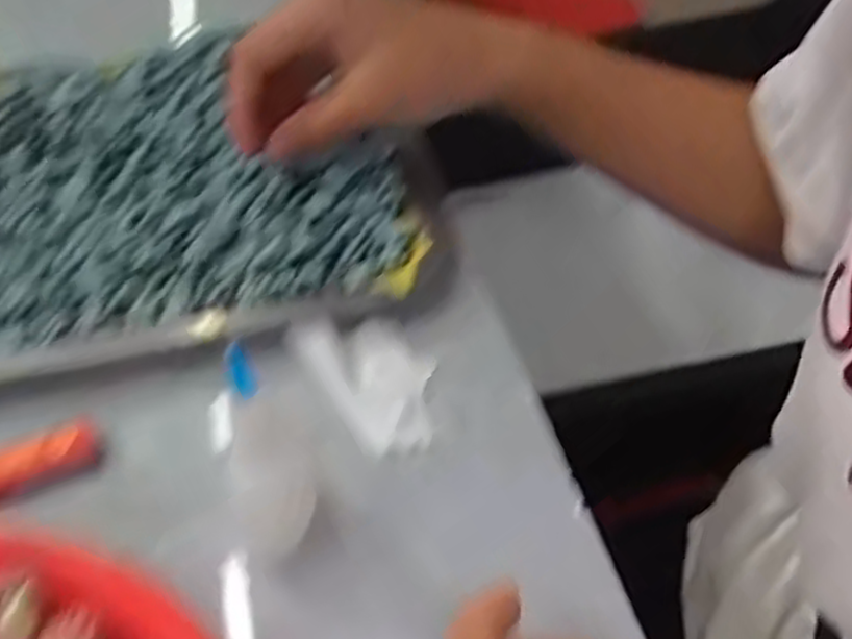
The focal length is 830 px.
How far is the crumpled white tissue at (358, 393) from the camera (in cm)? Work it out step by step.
Edge pixels: (326, 317), (425, 448)
Actual size ≈ 6.3 cm
Size in the image = sqrt((425 - 326)^2 + (448 - 317)^2) = 164 px
Distance from the camera = focal length * actual size / size in the image = 830 * 6.3 / 164 = 31.9 cm
